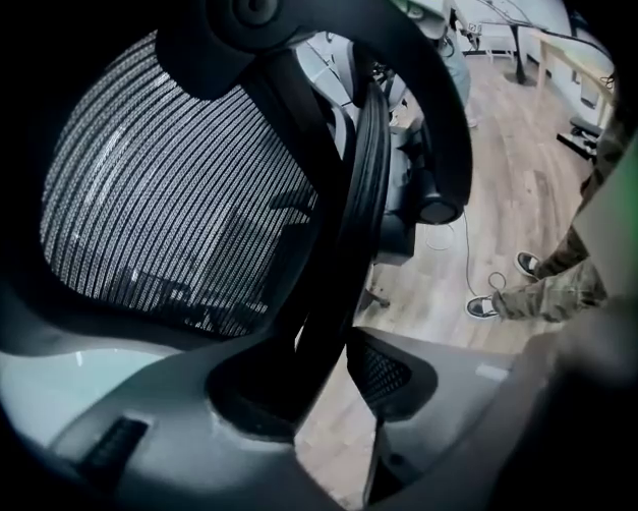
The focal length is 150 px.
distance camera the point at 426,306 Depth: 72.8 centimetres.
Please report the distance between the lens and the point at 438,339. It's roughly 63.2 centimetres from the lens.
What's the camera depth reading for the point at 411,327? About 74.3 centimetres from the camera.
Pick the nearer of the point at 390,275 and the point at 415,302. Pretty sure it's the point at 415,302.
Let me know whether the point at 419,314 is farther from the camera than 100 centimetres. no
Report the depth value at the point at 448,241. 74.7 centimetres.
